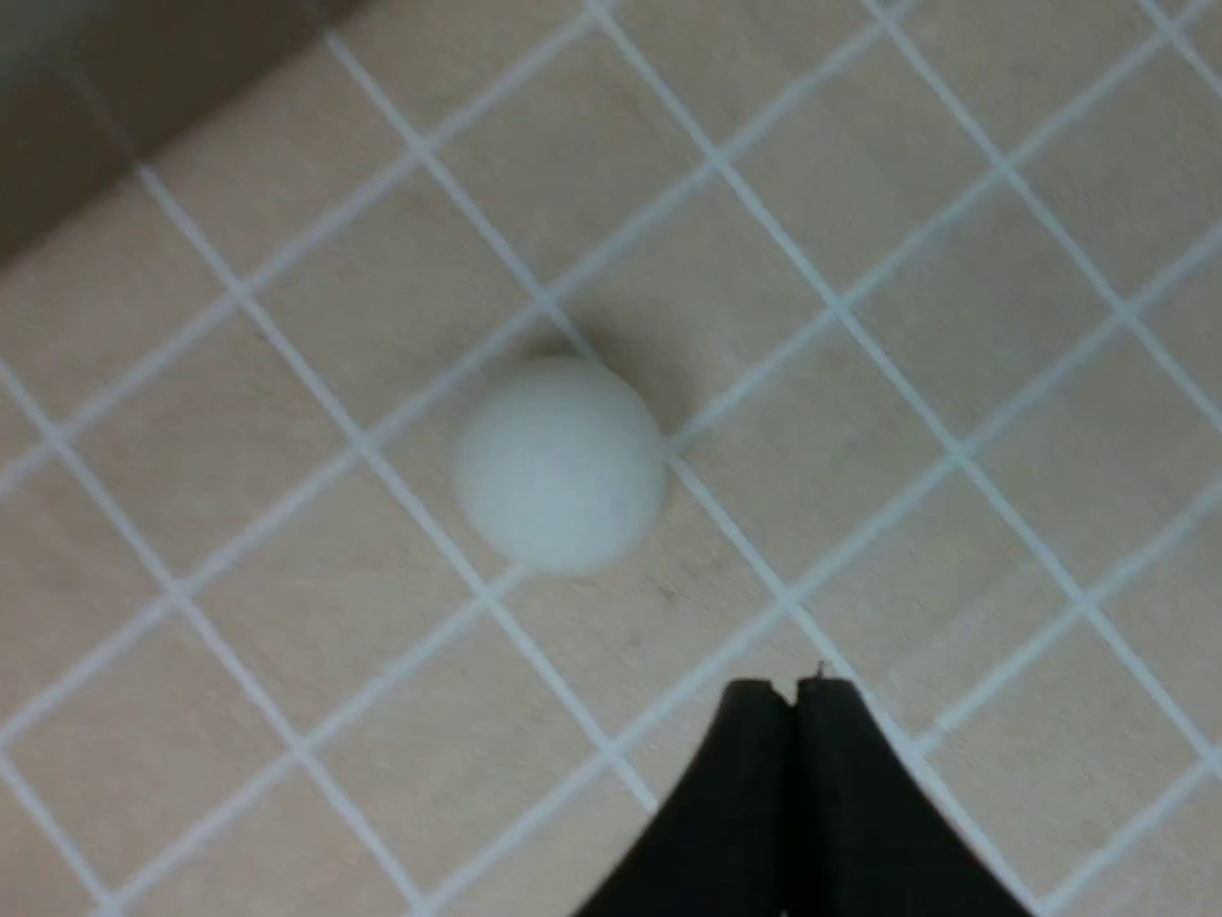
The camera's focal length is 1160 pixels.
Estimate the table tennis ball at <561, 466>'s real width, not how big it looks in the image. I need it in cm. I'd put it at 3.9 centimetres.
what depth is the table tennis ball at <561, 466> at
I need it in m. Roughly 0.203 metres.
